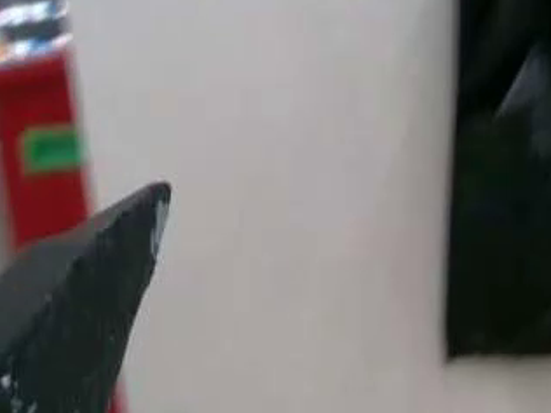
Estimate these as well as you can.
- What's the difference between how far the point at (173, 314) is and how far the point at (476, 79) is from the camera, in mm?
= 126
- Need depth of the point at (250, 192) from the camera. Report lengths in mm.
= 615
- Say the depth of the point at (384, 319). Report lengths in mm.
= 641
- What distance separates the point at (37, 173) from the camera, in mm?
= 774
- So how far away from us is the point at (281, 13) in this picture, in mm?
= 571
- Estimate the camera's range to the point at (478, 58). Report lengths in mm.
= 525
